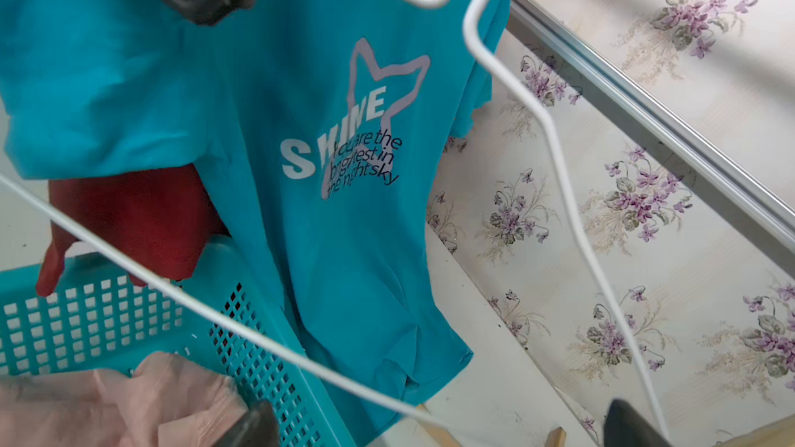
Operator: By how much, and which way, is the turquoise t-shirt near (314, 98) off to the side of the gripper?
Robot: For the turquoise t-shirt near (314, 98): 9.6 centimetres left.
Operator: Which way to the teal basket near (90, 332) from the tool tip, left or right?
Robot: I'm going with left.
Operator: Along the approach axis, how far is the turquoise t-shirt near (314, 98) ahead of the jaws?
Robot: 23.1 centimetres ahead.
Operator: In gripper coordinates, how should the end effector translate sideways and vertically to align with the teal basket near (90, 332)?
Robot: Move 29.5 centimetres left and 14.7 centimetres down.
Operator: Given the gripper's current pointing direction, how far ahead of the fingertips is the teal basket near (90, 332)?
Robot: 17.8 centimetres forward.
